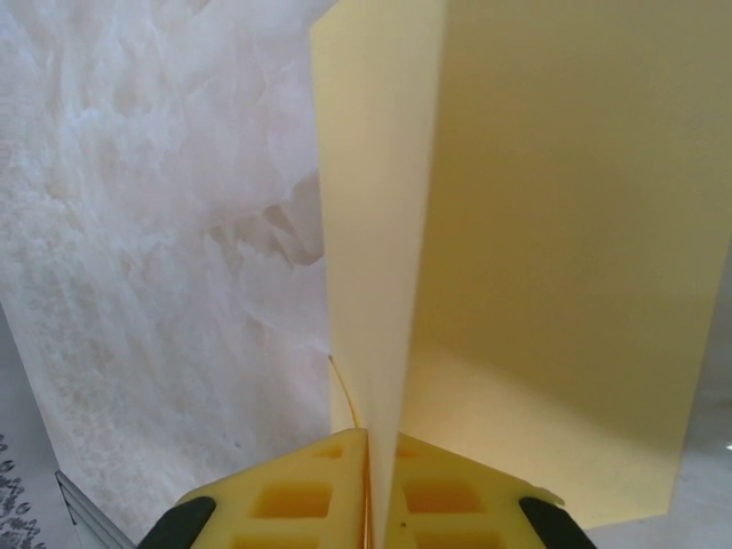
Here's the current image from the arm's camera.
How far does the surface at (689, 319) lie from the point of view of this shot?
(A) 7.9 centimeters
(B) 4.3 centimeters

A

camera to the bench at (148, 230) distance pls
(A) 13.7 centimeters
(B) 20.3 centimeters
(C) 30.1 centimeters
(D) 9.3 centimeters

B

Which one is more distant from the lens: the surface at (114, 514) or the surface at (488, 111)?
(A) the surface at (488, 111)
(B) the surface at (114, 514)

B

